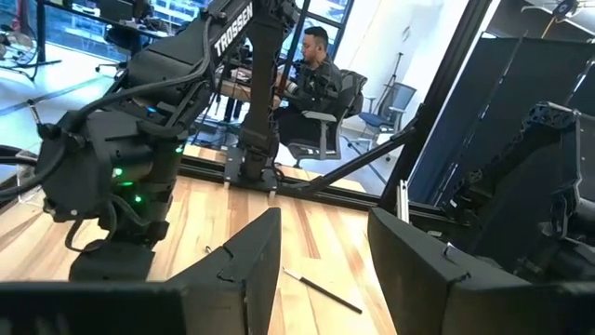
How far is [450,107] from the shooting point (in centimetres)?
287.3

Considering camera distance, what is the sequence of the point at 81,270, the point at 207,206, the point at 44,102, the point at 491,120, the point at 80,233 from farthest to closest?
the point at 44,102 > the point at 491,120 > the point at 207,206 > the point at 80,233 > the point at 81,270

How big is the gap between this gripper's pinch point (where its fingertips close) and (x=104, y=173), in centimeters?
20.1

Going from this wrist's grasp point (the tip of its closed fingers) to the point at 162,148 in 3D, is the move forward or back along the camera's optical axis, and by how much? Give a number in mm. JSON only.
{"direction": "forward", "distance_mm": 185}

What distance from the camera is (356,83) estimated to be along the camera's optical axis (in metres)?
2.13

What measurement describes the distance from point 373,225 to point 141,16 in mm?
4191

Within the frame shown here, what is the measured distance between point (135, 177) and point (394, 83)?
161.27 inches

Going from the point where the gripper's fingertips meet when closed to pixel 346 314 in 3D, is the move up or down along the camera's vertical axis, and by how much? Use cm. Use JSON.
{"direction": "down", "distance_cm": 19.4}

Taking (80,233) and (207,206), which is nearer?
(80,233)

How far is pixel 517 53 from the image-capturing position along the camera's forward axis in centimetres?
229.6

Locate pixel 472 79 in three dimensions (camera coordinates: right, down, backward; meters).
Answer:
(1.557, -0.815, -2.682)

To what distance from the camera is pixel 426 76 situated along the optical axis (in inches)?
152.94

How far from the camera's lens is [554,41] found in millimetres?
2043

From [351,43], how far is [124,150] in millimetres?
4195

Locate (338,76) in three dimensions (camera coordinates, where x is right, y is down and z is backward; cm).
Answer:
(26.7, -63.3, -203.6)

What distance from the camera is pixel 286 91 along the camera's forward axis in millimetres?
2110

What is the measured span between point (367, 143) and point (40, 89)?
3.59 metres

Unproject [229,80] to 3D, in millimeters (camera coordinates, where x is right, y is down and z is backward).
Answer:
(-425, -544, -1820)

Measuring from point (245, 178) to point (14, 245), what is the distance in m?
0.40

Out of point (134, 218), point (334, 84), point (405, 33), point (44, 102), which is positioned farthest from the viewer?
point (405, 33)

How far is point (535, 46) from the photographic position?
216.5 cm

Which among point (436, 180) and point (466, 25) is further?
point (436, 180)

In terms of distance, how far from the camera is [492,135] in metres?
2.34

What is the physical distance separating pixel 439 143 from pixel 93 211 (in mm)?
3089

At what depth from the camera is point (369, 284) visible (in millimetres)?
521

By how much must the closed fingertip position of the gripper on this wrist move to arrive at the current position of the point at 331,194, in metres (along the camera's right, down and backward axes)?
(0.073, 0.042, -0.672)

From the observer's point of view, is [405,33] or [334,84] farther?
[405,33]
